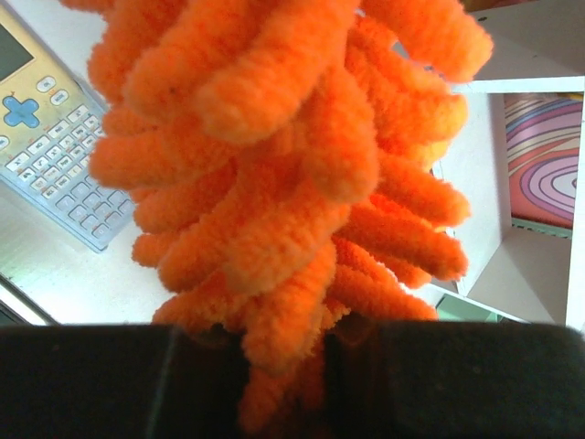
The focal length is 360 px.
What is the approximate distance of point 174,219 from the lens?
8.1 centimetres

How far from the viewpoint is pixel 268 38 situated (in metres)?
0.06

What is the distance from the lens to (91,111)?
0.817ft

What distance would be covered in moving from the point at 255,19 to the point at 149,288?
0.31 m

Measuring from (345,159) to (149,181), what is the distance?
39 millimetres

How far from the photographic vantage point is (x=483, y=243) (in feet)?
1.61

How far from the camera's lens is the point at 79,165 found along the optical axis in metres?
0.25

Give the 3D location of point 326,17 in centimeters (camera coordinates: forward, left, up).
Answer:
(6.0, -0.6, 3.4)

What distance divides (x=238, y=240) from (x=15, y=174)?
0.24m

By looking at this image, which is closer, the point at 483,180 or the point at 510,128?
the point at 483,180

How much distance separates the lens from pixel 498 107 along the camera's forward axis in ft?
1.37

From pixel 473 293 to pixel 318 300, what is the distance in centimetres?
49.2

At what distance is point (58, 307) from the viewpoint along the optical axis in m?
0.28

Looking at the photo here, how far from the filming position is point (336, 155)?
0.06m

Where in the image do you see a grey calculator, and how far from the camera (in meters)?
(50,137), 0.237 meters

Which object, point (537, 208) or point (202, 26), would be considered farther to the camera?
point (537, 208)

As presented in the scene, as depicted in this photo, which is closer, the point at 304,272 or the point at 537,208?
the point at 304,272

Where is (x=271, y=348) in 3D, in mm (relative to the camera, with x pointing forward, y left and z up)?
(70, 4, -25)
